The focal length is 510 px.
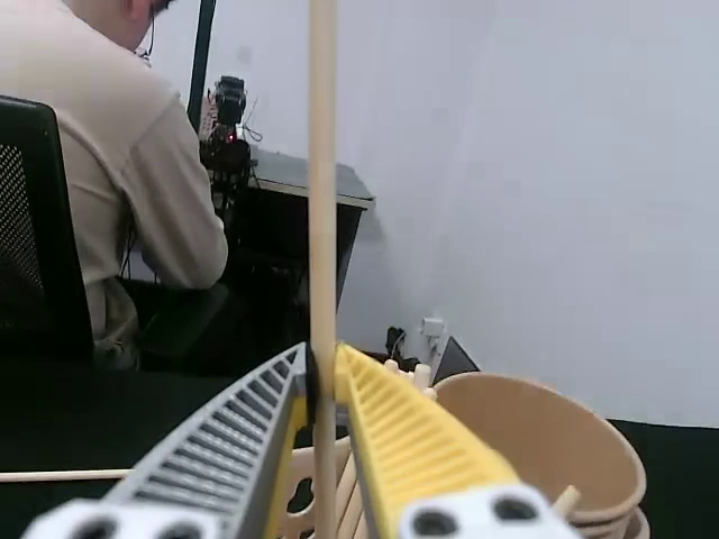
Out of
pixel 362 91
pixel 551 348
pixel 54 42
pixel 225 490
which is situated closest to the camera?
pixel 225 490

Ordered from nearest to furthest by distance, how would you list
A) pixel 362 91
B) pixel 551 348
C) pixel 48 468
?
pixel 48 468 → pixel 551 348 → pixel 362 91

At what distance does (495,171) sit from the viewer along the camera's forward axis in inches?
53.32

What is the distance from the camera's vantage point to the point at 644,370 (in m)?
0.858

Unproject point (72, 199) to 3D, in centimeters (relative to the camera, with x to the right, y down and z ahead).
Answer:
(-30.2, -7.0, 56.4)

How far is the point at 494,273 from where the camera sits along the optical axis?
4.260ft

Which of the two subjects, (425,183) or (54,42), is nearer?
(54,42)

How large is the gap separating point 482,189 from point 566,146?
31.6cm

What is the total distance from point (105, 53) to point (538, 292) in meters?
0.939

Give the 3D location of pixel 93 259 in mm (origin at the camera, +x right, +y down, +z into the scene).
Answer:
(-304, -4, 616)

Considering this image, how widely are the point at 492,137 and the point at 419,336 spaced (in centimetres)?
66.2

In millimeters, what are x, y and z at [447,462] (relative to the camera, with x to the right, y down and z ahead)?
(17, 34, 86)

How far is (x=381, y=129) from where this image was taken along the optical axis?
1.667 m

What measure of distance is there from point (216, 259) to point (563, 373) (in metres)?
0.718

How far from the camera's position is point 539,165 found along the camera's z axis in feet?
3.891

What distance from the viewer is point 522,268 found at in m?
1.194

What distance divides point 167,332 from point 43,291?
0.202 m

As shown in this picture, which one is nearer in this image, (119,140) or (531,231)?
(119,140)

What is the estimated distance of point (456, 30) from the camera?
1534 mm

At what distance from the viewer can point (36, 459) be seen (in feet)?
1.164

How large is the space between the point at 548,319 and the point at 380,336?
2.658 feet

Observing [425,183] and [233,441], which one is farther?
[425,183]

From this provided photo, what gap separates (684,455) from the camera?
1.800 feet
